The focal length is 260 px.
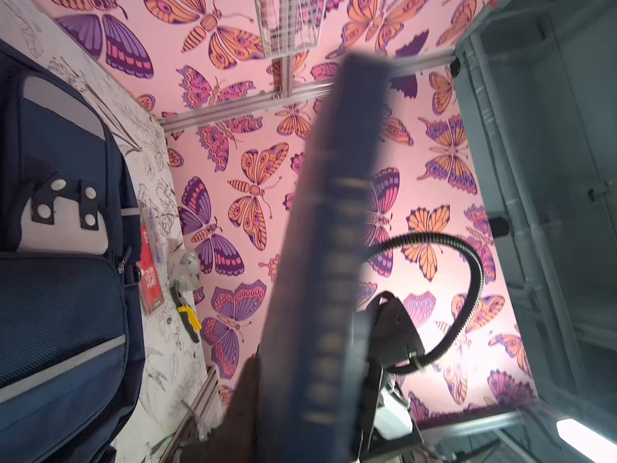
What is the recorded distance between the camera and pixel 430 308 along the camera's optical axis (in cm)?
86.2

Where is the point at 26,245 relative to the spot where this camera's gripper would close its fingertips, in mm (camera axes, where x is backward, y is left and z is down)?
(-119, 255, -36)

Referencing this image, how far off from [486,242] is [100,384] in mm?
1000

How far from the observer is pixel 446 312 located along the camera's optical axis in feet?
2.841

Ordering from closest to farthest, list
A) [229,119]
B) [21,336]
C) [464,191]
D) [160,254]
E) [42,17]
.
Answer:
[21,336], [42,17], [160,254], [229,119], [464,191]

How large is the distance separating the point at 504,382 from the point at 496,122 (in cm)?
211.9

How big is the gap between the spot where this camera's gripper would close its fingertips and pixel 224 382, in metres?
0.832

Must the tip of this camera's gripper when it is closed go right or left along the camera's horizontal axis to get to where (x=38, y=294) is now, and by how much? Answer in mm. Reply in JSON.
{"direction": "left", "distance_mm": 236}

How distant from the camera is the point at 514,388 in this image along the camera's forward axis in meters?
0.871

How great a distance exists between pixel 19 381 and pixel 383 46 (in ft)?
3.107

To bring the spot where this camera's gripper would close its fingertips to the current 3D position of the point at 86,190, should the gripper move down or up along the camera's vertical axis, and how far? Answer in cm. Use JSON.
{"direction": "up", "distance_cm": 9.8}

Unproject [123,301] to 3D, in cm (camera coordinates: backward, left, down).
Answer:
(-31.8, 24.8, 8.8)

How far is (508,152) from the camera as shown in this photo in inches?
89.90

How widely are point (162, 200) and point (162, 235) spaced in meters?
0.094

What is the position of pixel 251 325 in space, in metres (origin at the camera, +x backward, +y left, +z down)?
(-0.801, 0.185, 0.274)

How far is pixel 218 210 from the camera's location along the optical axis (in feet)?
2.639

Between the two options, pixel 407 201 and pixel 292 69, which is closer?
pixel 292 69

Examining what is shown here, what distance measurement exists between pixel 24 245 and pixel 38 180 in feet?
0.220

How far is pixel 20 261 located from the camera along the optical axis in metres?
0.199

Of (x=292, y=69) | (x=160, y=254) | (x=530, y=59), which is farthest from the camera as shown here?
(x=530, y=59)

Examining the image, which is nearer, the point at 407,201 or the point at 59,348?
the point at 59,348

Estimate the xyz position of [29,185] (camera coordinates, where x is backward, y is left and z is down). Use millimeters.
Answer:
(-220, 275, -42)

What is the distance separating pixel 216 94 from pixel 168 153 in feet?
0.789

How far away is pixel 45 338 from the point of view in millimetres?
210

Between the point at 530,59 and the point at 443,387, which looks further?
the point at 530,59

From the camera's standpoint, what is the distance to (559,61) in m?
2.412

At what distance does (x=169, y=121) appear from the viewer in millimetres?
769
